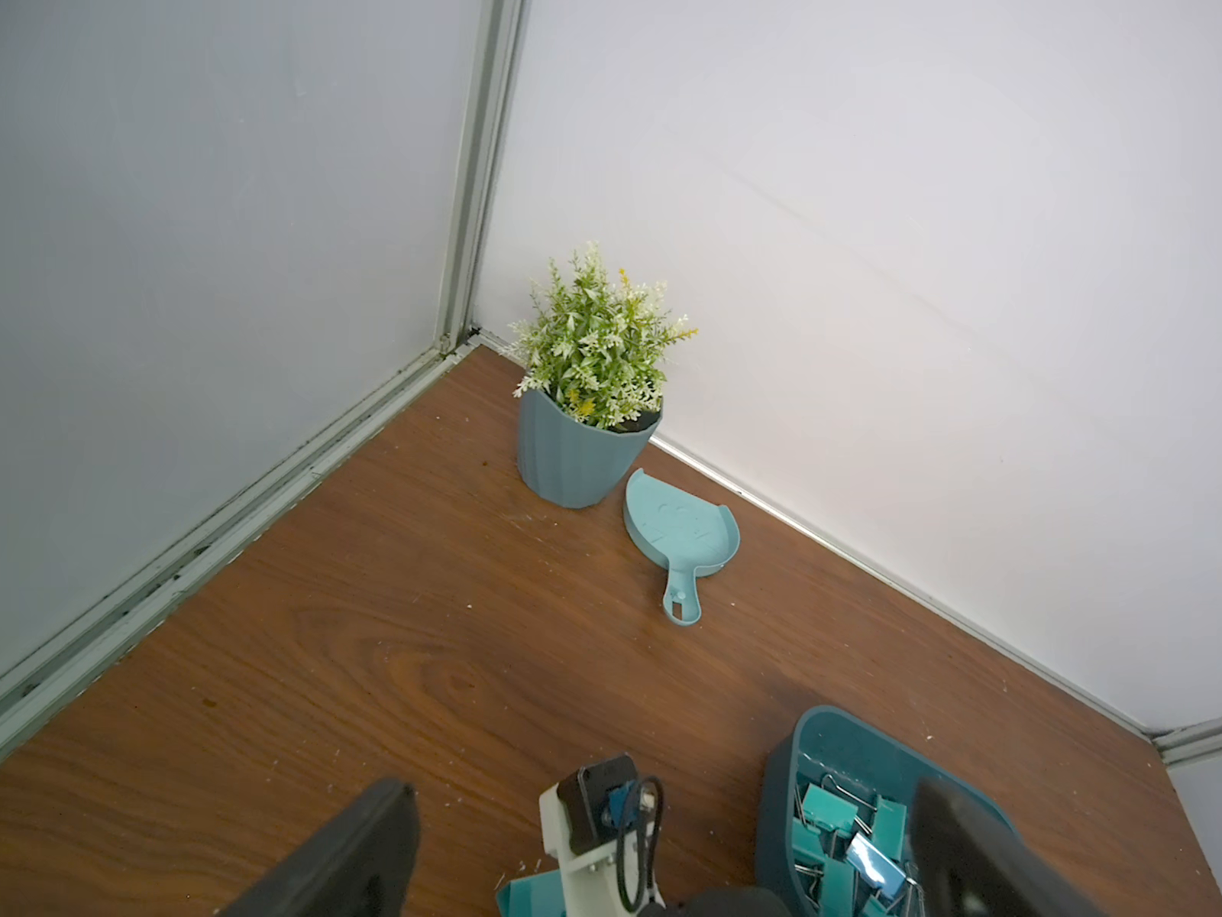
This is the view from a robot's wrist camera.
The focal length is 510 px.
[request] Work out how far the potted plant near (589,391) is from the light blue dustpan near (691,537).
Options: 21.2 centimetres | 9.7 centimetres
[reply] 21.2 centimetres
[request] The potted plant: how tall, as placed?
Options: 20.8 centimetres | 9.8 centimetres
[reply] 20.8 centimetres
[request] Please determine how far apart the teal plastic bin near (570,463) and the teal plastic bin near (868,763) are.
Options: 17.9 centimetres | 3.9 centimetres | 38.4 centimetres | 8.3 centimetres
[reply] 38.4 centimetres
